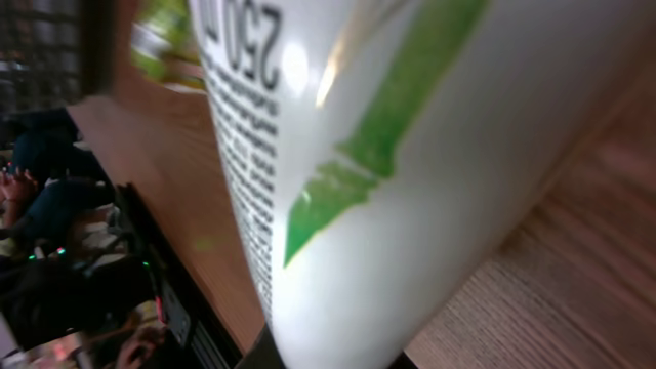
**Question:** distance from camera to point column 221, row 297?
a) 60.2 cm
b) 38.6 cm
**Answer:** b

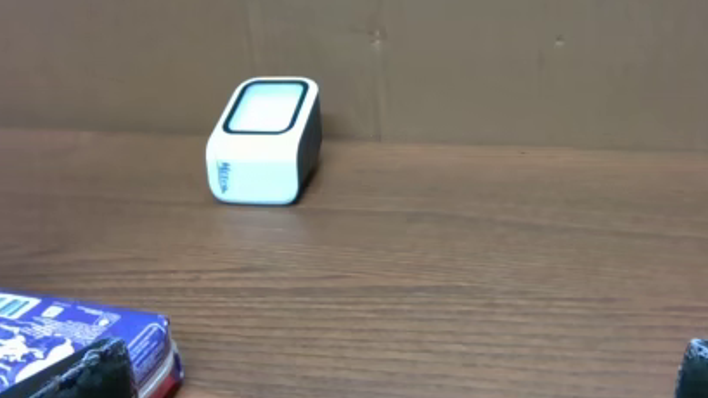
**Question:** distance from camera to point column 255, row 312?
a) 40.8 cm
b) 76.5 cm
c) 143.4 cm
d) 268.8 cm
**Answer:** a

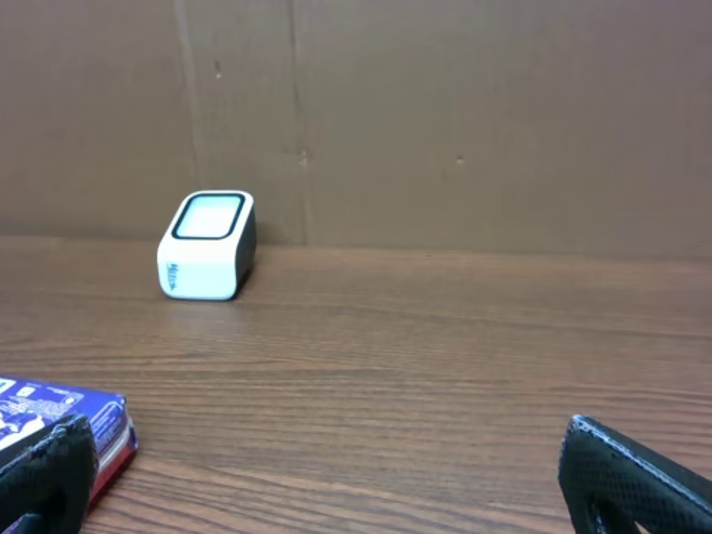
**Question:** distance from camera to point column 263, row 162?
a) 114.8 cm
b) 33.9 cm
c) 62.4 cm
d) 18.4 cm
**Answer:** c

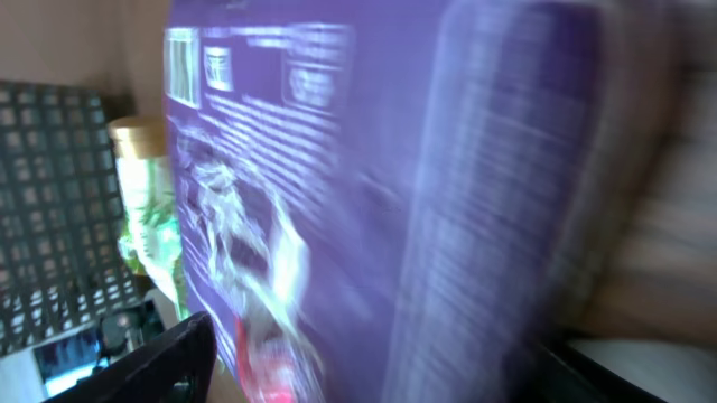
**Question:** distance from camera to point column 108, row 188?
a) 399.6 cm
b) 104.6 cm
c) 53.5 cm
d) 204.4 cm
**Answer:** c

